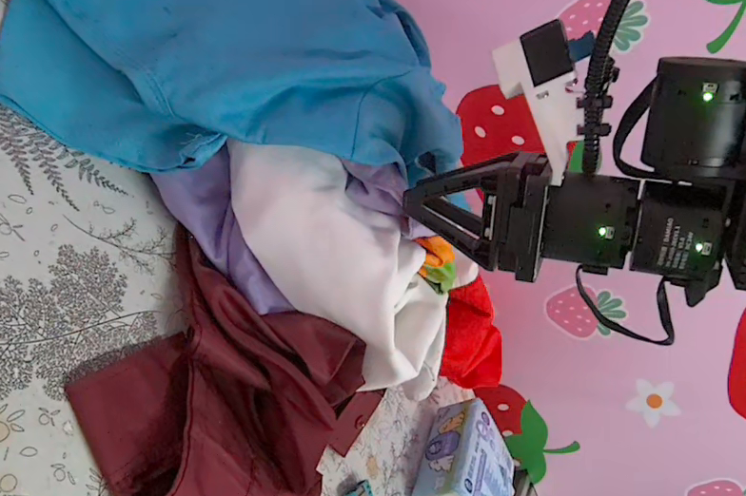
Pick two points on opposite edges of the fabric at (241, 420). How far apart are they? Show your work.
Physical span: about 13.7 cm
Edge pixels: (132, 353), (317, 468)
Span in pixels = sqrt((317 - 132)^2 + (468 - 353)^2) = 218 px
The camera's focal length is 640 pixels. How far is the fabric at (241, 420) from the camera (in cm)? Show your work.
Depth = focal length * physical span / span in pixels = 640 * 13.7 / 218 = 40.2 cm
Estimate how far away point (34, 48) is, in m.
0.400
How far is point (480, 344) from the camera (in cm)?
75.5
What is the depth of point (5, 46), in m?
0.387
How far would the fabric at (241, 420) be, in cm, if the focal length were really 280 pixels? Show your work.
Depth = focal length * physical span / span in pixels = 280 * 13.7 / 218 = 17.6 cm
